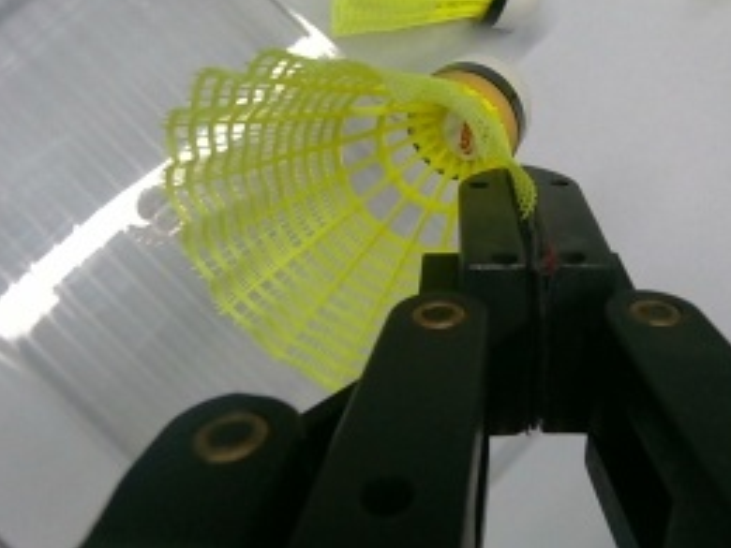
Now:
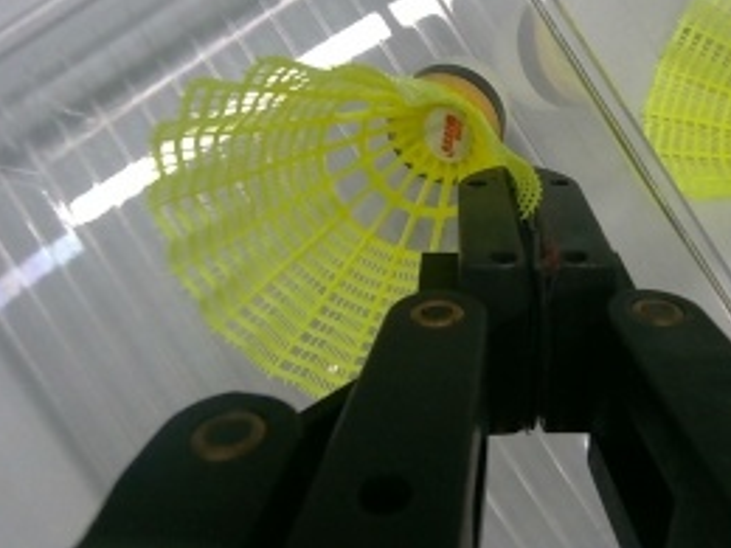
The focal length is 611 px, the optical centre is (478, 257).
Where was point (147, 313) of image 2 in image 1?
[12, 194]
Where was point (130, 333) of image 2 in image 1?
[1, 209]
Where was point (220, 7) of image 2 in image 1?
out of view
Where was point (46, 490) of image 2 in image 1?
out of view
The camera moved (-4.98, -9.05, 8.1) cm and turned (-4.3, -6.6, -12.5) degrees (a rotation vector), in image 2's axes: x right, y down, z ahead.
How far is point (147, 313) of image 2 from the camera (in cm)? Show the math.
Same point in image 1: (12, 194)
Lens distortion: small
Corrected for the turn = (12, 194) rotated by (4.3, 6.6, 12.5) degrees = (135, 67)
Shift in y = 67 − 313 = -246 px
Pixels from centre = 67 − 257 = -190 px
Depth = (focal length × move down − pixels from centre × move ahead) / shift = (611 × (-9.05) − (-190) × 8.1) / (-246) = (-5529.55 − (-1539)) / (-246) = -3990.55 / (-246) = 16.2 cm
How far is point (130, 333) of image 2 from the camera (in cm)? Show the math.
Same point in image 1: (1, 209)
Lens distortion: small
Corrected for the turn = (1, 209) rotated by (4.3, 6.6, 12.5) degrees = (124, 79)
Shift in y = 79 − 333 = -254 px
Pixels from centre = 79 − 257 = -178 px
Depth = (focal length × move down − pixels from centre × move ahead) / shift = (611 × (-9.05) − (-178) × 8.1) / (-254) = (-5529.55 − (-1441.8)) / (-254) = -4087.75 / (-254) = 16.1 cm
